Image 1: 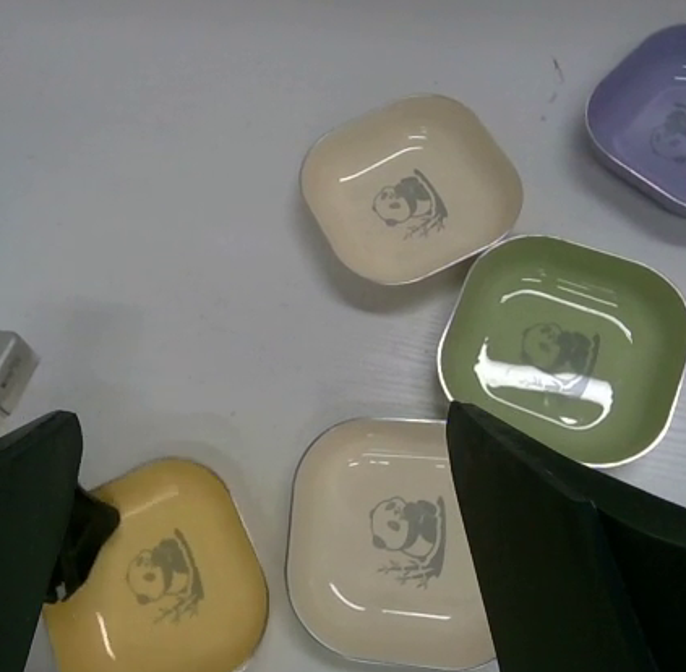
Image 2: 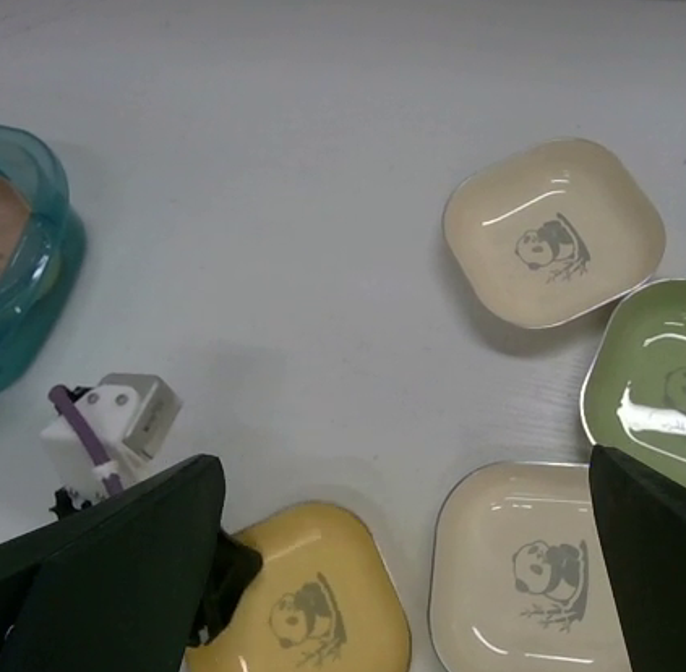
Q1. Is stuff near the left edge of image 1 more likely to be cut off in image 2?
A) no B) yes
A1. A) no

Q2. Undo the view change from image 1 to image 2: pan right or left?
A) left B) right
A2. B) right

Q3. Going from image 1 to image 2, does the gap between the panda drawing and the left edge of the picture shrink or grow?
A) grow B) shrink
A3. A) grow

